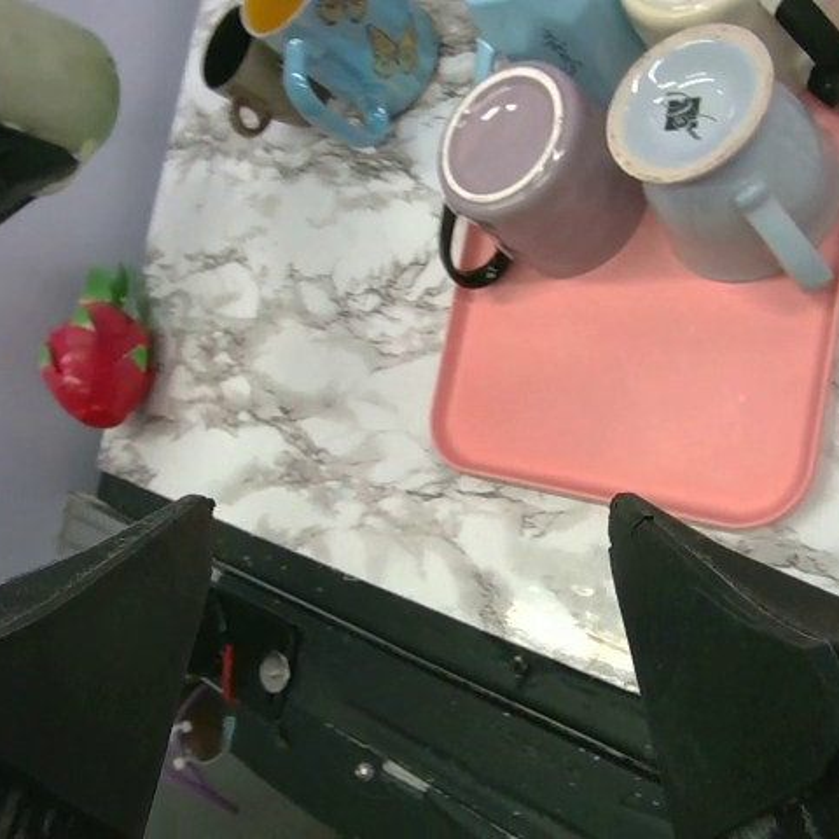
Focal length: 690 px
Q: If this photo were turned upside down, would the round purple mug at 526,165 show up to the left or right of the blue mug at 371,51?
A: Left.
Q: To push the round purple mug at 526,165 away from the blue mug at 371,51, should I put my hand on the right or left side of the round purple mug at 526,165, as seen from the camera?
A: Left.
